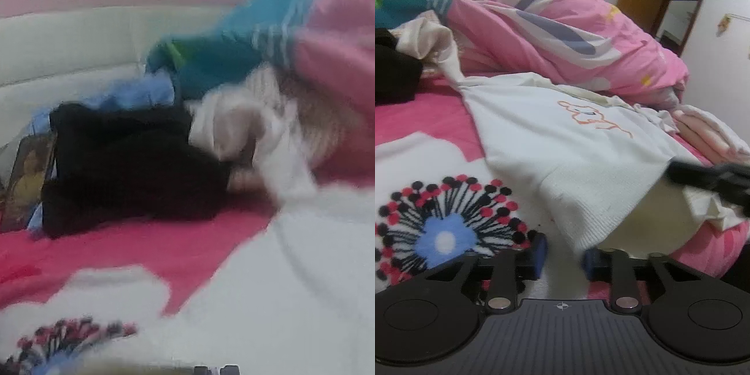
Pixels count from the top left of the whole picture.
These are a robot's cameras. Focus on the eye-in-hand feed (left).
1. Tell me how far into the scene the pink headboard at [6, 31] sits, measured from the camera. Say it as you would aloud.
one hundred eighteen centimetres
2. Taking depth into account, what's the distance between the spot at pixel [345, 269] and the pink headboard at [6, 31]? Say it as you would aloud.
one hundred seventeen centimetres
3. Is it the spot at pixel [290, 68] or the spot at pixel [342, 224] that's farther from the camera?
the spot at pixel [290, 68]
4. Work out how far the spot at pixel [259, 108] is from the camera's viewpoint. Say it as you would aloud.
fifty-three centimetres
